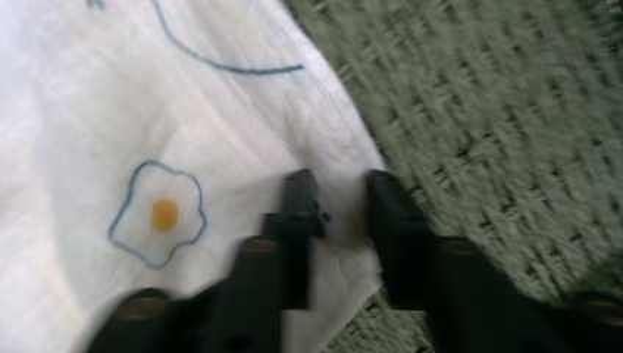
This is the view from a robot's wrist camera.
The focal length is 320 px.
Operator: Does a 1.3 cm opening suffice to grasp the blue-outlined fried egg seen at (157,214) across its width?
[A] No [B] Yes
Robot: A
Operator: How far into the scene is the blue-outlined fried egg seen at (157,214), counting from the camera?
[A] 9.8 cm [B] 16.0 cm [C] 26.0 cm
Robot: A
